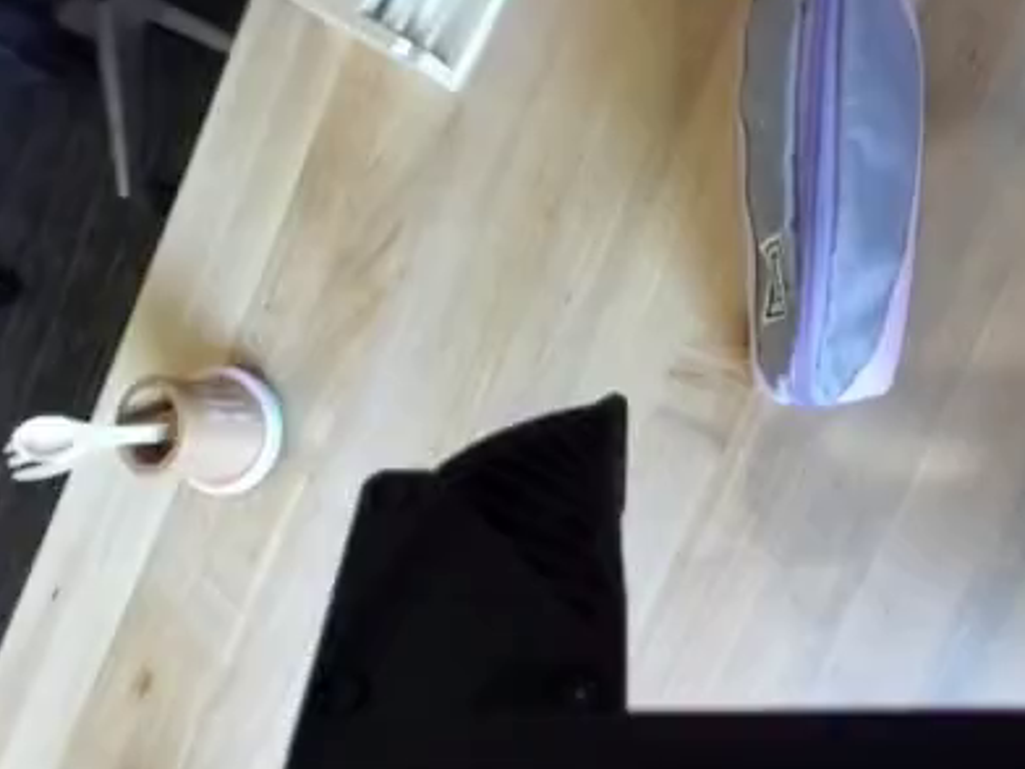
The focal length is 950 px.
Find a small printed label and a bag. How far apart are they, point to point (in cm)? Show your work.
Small printed label: pixel (775, 299), depth ≈ 43.4 cm
Bag: pixel (832, 48), depth ≈ 40.6 cm
Difference across the image ≈ 10.6 cm
Depth difference = 43.4 - 40.6 = 2.8 cm
Straight-line distance = √(difference across the image² + depth difference²) = √(10.6² + 2.8²) = 11.0 cm
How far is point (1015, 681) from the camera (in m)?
0.451
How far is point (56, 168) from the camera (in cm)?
177.4
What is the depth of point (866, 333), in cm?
43.3
